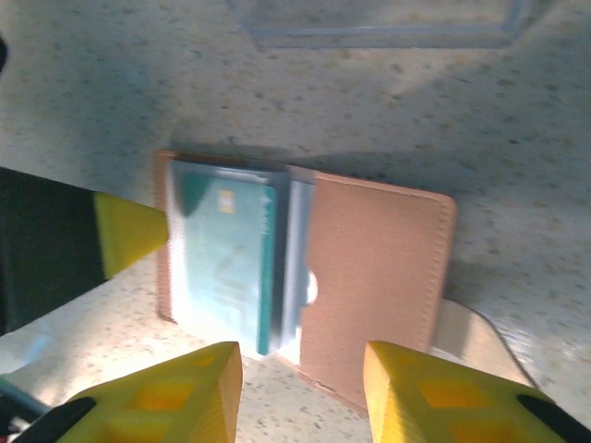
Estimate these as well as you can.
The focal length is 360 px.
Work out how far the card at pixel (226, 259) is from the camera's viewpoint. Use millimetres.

179 millimetres.

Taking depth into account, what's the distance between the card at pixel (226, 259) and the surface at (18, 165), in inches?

7.7 inches.

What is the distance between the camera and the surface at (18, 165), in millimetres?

261 millimetres.

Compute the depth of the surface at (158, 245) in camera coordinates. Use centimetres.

16.4 centimetres.

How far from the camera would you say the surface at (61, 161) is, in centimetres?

24.0 centimetres.

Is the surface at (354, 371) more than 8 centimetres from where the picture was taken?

Yes.

